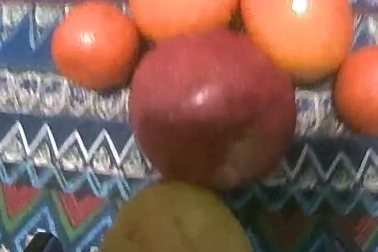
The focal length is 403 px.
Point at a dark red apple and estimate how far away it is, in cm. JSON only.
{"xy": [213, 105], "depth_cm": 14.9}
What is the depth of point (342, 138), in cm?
20.7
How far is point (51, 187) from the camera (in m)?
0.208
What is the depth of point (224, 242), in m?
0.140
